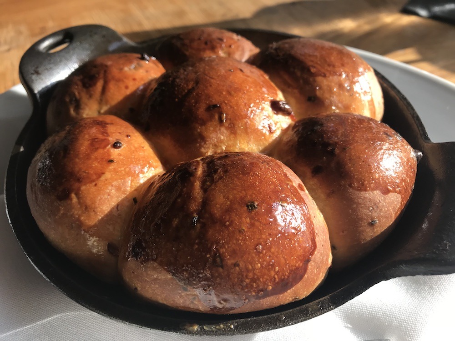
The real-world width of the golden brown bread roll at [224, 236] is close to 72 mm.
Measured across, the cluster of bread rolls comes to 150 mm.
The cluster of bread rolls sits 198 mm from the camera.
